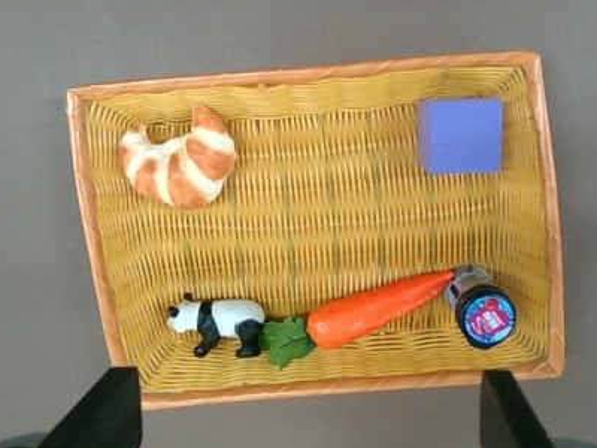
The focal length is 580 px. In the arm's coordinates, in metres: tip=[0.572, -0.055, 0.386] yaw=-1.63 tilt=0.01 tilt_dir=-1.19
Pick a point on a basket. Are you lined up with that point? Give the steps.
Basket: pixel (327, 212)
Going straight down, the gripper lands at: (331, 218)
Error right in the picture ≈ -0.003 m
Error up in the picture ≈ 0.006 m
Picture right, in the arm's axes = (cos(yaw), sin(yaw)) = (cos(-1.63), sin(-1.63)) = (-0.059, -0.998)
Picture up, in the arm's axes = (-sin(yaw), cos(yaw)) = (0.998, -0.059)
Move = error right * picture right + error up * picture up = -0.003 * (-0.059, -0.998) + 0.006 * (0.998, -0.059) = (0.006, 0.003) m
Goal = tip + move = (0.572, -0.055) + (0.006, 0.003) = (0.578, -0.052) m
Length of the move = sqrt(0.006^2 + 0.003^2) = 0.007 m
Lined up (within 0.02 m)? 0.007 < 0.02, so yes
